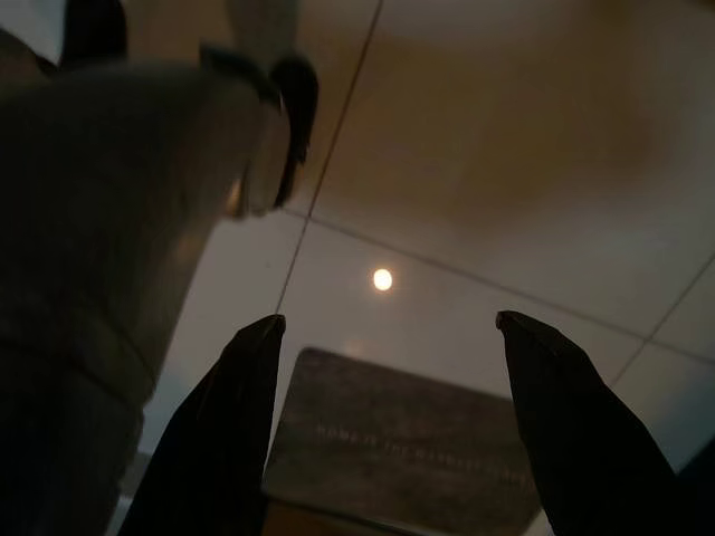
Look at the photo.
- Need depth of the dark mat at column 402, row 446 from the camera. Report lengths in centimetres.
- 80.3 cm
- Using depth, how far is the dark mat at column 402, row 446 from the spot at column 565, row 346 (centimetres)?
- 78.0 cm
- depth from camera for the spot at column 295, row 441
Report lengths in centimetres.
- 80.6 cm
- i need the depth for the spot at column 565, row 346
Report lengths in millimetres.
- 88 mm
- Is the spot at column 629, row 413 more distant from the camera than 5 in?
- No
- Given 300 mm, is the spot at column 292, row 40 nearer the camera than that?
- No
